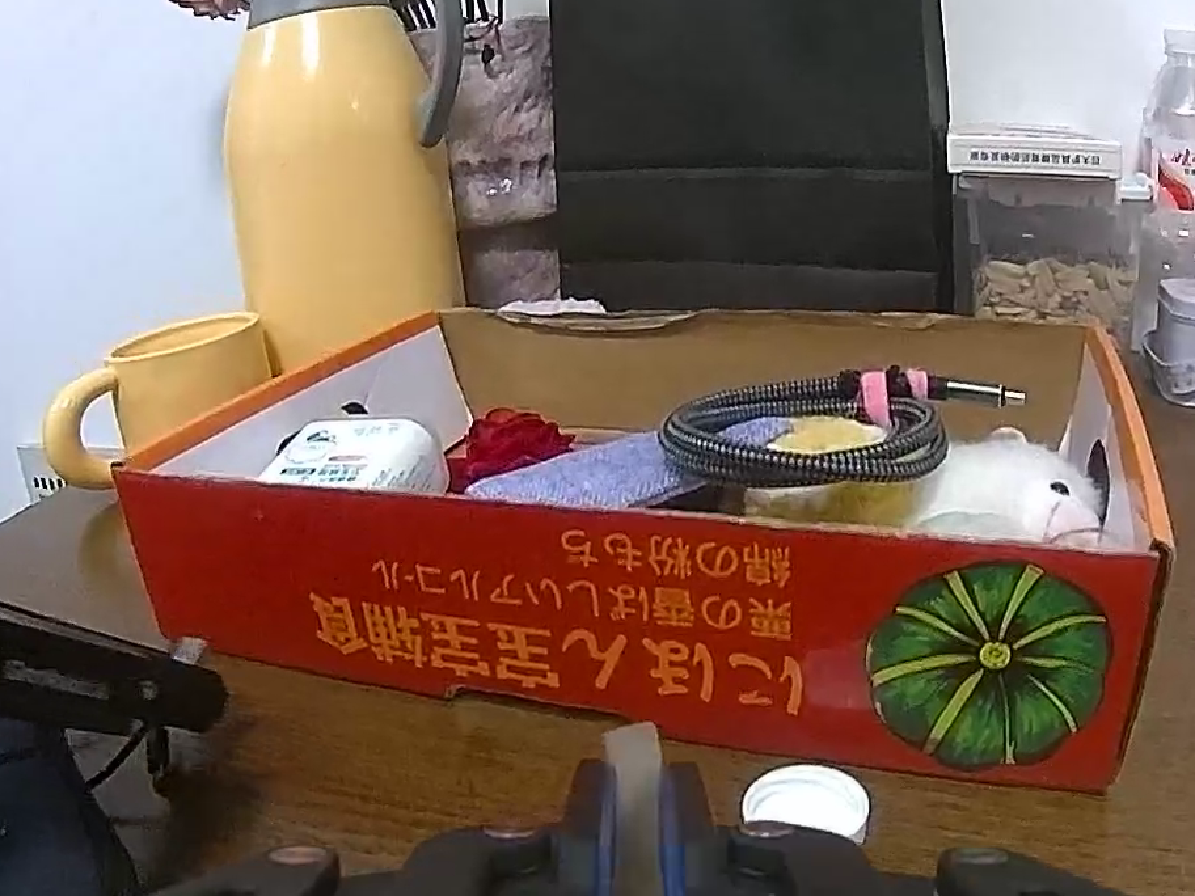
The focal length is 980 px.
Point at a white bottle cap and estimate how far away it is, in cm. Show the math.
Location: (814, 797)
Edges: (748, 787), (870, 810)
Size in the image = √((870 − 748)² + (810 − 787)²) = 124 px
True size ≈ 3.0 cm
Depth = focal length × true size ÷ size in the image = 980 × 3.0 ÷ 124 = 23.7 cm
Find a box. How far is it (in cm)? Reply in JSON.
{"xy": [771, 638], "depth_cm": 23.9}
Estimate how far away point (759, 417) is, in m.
0.329
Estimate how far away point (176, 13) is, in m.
0.807
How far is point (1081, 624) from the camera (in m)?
0.206
